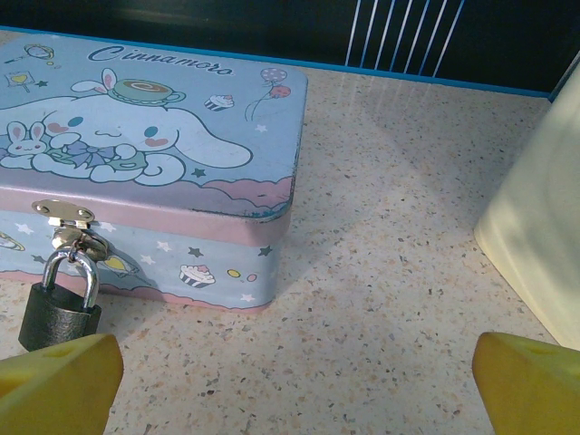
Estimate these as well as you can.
If x were measured leftward from the right edge, which of the padlock and the image centre would have the higher x, the object or the centre?
[A] the centre
[B] the object
Answer: B
In the camera view, which side of the padlock, left or right, faces toward the gripper?
[A] left
[B] right
Answer: B
